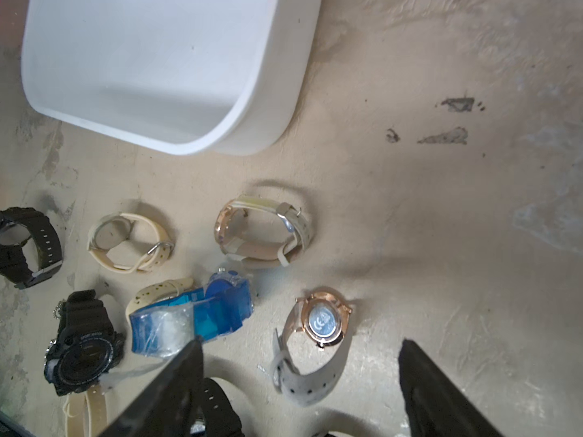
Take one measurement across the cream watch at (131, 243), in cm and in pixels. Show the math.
True size ≈ 7.4 cm
Endpoints: (88, 239), (173, 247)
Apparent size = sqrt((173 - 88)^2 + (247 - 239)^2) = 85 px
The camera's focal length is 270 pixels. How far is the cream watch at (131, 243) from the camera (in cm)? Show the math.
Distance = focal length * true size / apparent size = 270 * 7.4 / 85 = 23.5 cm
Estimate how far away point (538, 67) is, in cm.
14.0
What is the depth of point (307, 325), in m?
0.181
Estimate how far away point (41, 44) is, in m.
0.240
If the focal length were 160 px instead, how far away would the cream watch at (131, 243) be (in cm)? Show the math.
Distance = focal length * true size / apparent size = 160 * 7.4 / 85 = 13.9 cm
